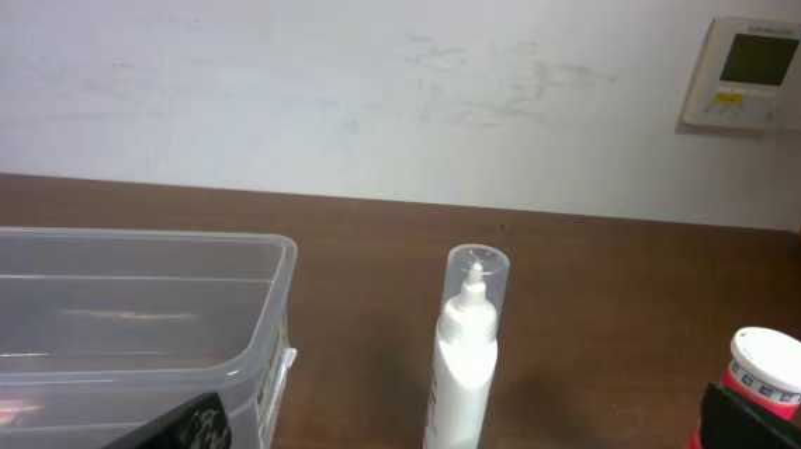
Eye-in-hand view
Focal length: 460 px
From the hand's current position, the small white-capped bottle located at (475, 264) is to the right.
The along-axis distance from the fingertips to the small white-capped bottle located at (475, 264) works out to 11.9 centimeters.
